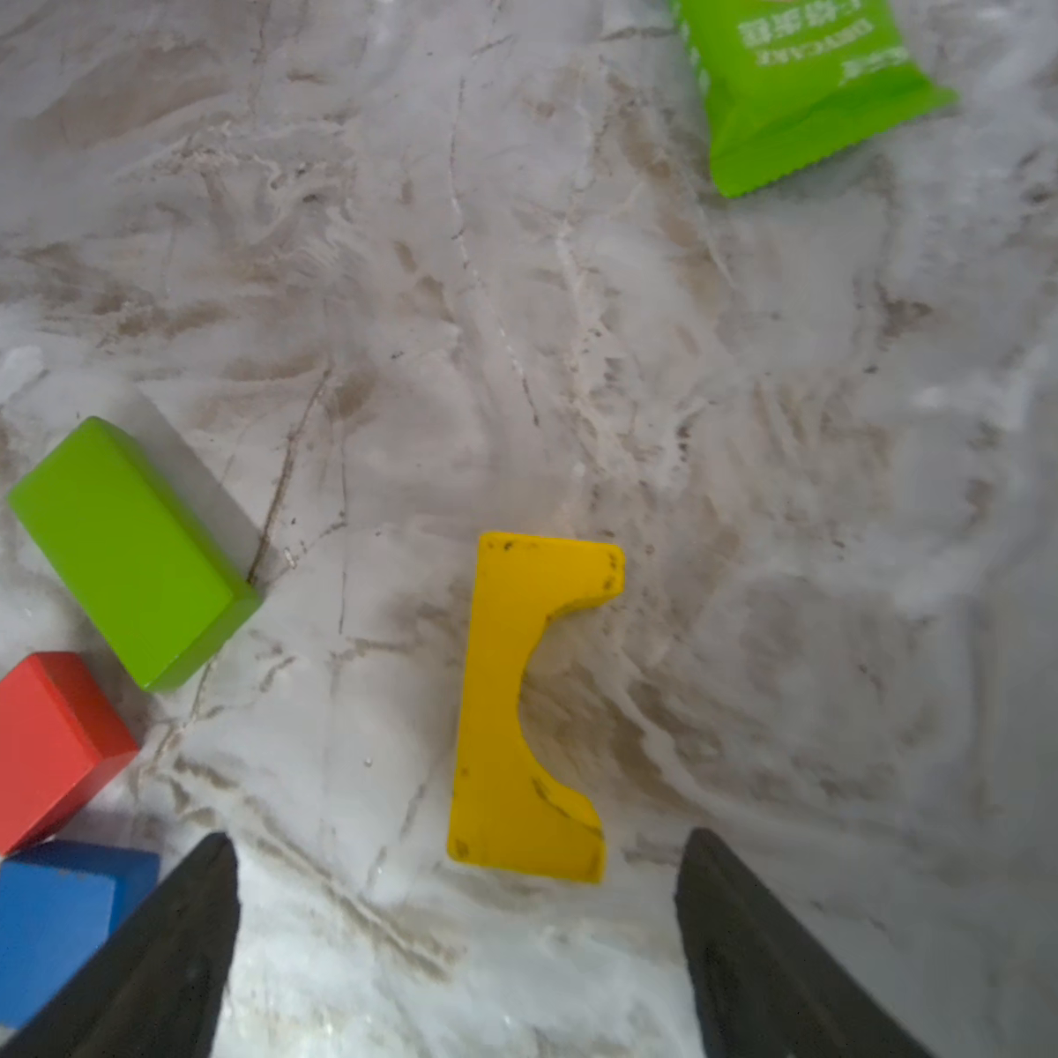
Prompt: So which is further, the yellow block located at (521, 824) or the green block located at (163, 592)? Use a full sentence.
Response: Comparing the yellow block located at (521, 824) with the green block located at (163, 592), the object at greater depth is the green block.

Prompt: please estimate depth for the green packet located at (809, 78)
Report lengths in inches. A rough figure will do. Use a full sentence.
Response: From where the picture was taken, the green packet located at (809, 78) is about 6 in away.

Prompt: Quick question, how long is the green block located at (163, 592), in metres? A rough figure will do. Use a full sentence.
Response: The object referred to as the green block located at (163, 592) is roughly 0.06 m long.

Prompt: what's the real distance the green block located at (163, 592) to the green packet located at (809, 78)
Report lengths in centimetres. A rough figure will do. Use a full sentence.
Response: As the crow flies, the green block located at (163, 592) to the green packet located at (809, 78) is 19 cm.

